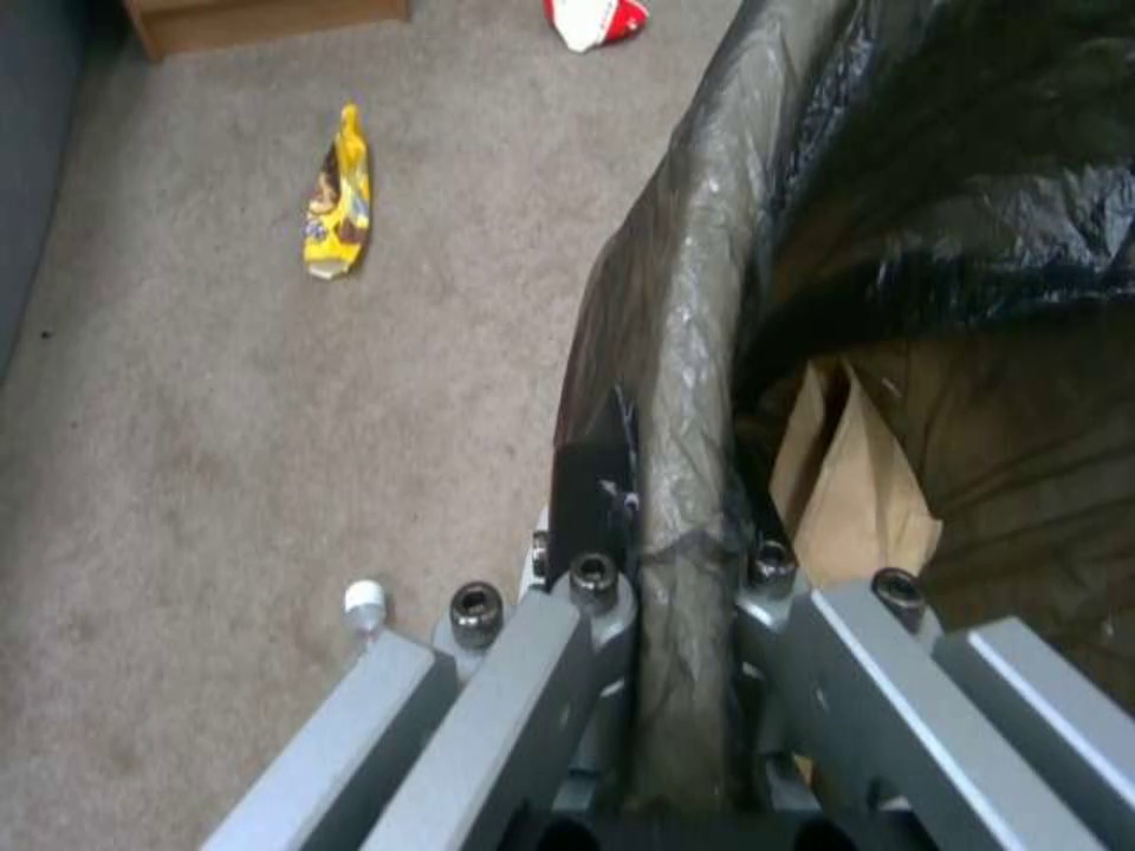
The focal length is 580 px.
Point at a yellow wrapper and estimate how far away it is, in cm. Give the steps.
Pixel: (337, 228)
Endpoints: (332, 277), (348, 103)
Span in pixels = √((348 - 332)² + (277 - 103)²) = 175 px
Physical span ≈ 20.3 cm
Depth = focal length × physical span / span in pixels = 580 × 20.3 / 175 = 67.3 cm
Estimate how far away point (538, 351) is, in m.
0.635
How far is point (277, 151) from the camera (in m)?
0.796
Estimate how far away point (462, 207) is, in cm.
73.6
